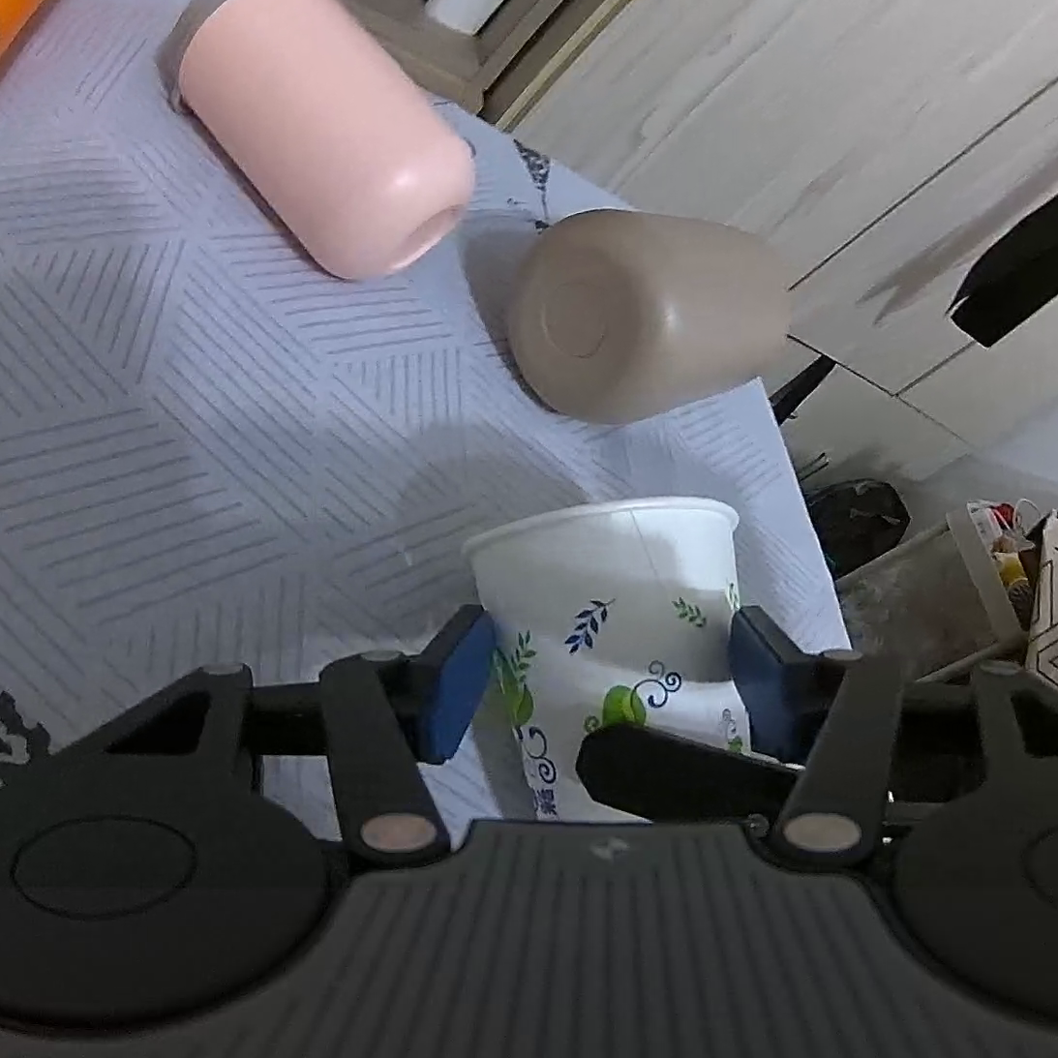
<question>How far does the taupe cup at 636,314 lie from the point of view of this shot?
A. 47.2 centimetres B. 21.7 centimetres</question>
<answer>B</answer>
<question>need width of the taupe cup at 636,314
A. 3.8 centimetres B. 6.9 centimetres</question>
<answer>B</answer>
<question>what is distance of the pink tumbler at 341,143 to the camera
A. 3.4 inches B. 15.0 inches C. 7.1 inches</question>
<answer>C</answer>
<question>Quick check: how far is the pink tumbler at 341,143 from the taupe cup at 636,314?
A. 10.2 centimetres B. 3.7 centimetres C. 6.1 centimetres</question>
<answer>A</answer>
